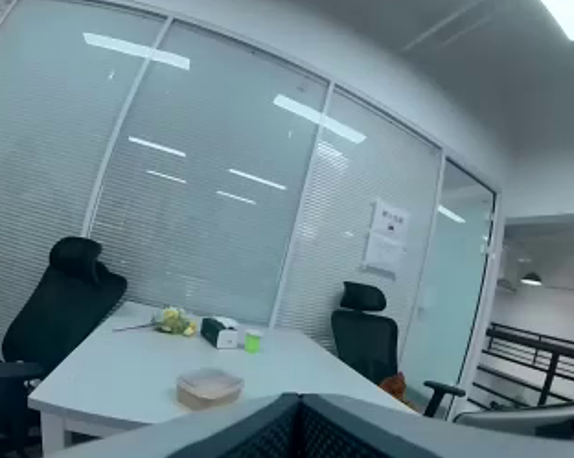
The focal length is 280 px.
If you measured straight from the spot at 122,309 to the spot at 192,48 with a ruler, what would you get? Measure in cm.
Best guess: 147.3 cm.
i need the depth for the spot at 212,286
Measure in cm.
Roughly 143.1 cm from the viewpoint.
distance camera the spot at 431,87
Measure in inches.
About 85.0 in.
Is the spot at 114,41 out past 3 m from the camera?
no
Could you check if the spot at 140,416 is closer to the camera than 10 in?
no
